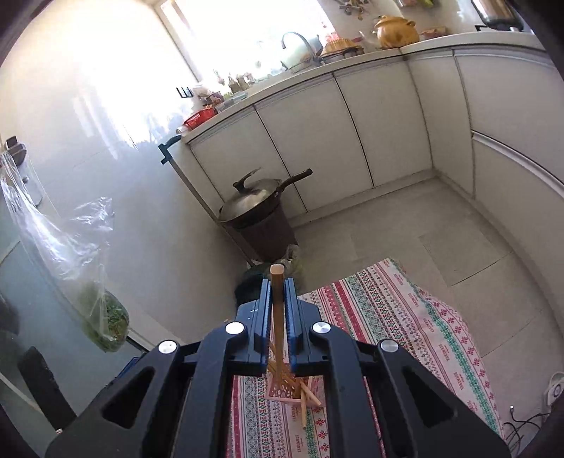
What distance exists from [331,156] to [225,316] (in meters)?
0.91

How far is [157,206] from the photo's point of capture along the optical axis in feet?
2.34

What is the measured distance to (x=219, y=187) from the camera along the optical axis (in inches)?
45.34

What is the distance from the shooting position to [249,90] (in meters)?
1.30

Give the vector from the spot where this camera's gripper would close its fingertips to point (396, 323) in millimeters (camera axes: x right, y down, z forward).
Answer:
(241, 150, 244)

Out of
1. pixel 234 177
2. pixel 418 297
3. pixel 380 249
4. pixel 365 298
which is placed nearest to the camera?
pixel 418 297

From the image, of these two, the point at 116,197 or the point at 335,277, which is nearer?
the point at 116,197

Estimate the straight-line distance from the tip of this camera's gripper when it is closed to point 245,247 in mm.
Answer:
892

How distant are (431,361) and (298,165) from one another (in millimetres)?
997

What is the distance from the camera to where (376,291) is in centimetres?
45.9

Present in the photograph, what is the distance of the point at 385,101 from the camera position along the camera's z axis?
2.699 feet

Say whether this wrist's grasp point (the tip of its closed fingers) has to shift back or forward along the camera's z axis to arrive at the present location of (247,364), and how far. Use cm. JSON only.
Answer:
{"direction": "back", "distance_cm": 6.4}

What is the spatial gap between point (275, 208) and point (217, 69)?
1.25m

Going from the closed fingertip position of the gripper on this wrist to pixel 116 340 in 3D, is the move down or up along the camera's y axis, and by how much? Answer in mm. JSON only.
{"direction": "down", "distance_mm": 117}

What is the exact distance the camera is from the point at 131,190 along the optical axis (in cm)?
60.9

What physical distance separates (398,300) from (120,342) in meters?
0.53

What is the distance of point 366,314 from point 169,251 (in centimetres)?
65.9

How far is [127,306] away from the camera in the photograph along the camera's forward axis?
0.38m

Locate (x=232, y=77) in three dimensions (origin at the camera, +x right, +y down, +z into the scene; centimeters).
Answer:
(-34.0, -113.9, 127.2)

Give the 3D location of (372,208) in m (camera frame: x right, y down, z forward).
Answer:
(0.522, -0.134, 1.127)

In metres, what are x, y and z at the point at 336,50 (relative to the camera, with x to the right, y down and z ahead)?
(0.307, -0.970, 0.823)

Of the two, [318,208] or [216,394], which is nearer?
[216,394]

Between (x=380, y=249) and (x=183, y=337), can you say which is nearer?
(x=183, y=337)

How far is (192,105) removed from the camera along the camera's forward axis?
118.4 cm

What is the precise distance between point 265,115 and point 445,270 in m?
1.02

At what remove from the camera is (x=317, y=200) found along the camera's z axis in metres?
1.19

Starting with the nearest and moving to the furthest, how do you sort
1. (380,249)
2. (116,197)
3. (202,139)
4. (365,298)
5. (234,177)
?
(365,298)
(116,197)
(380,249)
(202,139)
(234,177)
